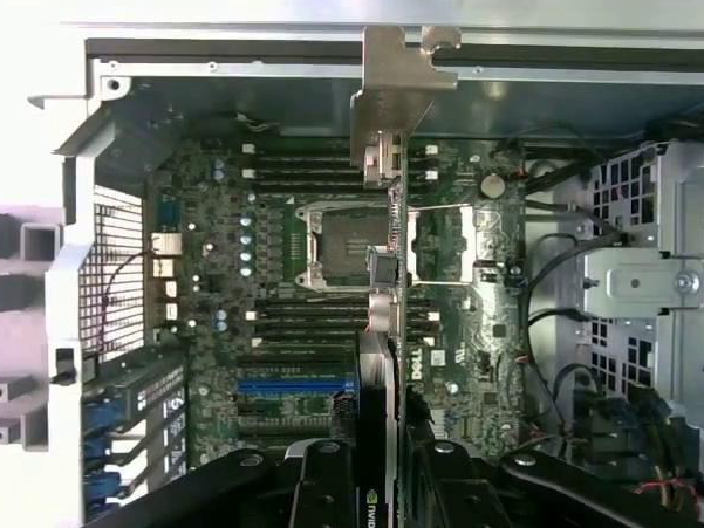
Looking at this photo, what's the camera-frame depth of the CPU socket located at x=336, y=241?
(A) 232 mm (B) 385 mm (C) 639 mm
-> B
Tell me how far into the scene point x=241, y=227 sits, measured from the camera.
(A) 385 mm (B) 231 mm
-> A
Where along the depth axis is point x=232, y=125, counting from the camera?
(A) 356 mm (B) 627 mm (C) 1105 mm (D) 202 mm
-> A
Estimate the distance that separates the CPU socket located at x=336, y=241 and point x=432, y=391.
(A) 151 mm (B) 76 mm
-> A
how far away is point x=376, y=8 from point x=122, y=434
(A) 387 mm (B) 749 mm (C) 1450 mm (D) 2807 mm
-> A
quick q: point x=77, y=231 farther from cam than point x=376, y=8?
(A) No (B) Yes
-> A
